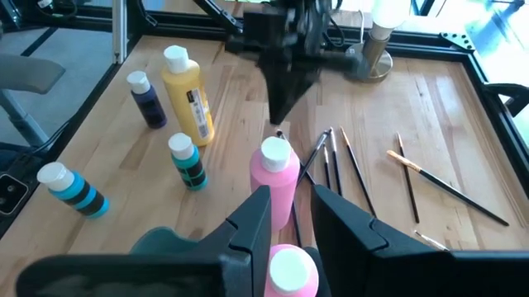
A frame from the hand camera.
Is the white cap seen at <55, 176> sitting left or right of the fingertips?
left
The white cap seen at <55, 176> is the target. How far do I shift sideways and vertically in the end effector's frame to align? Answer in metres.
0.246 metres left / 0.076 metres down
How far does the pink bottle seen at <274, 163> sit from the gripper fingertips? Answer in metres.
0.130 metres
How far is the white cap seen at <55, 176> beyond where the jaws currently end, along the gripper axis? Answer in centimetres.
16.5 centimetres
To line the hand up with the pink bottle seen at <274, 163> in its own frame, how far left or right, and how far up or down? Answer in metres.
0.007 metres left / 0.041 metres down
